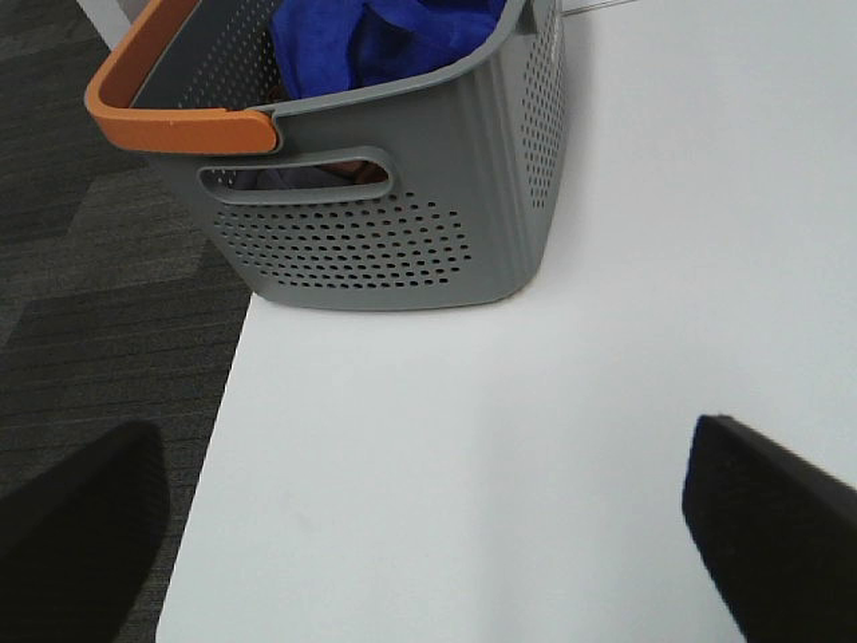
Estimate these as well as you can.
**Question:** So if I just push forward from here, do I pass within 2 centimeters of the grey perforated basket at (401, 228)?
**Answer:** No

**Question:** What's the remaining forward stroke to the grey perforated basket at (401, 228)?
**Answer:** Approx. 29.2 centimeters

